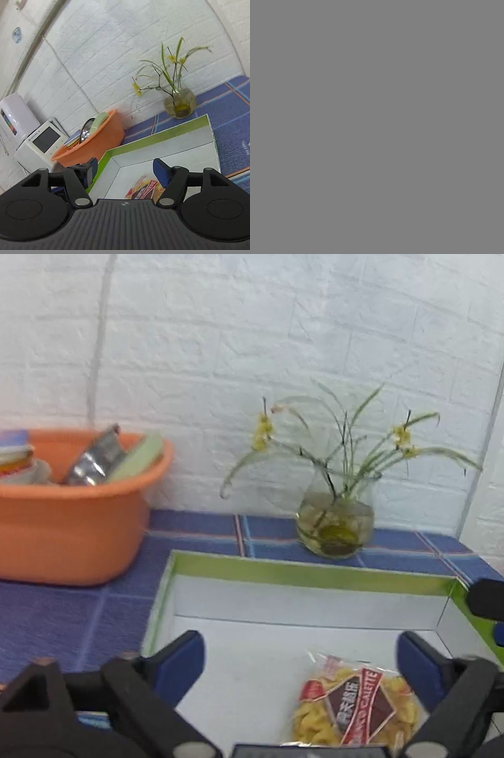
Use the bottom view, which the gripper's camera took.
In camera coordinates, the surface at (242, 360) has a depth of 53.3 centimetres.
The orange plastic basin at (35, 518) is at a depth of 31.3 centimetres.
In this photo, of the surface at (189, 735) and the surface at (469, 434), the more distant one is the surface at (469, 434).
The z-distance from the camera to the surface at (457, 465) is 61.7 centimetres.
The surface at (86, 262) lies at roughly 45.5 centimetres from the camera.
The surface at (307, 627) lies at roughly 35.6 centimetres from the camera.
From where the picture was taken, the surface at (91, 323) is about 49.0 centimetres away.
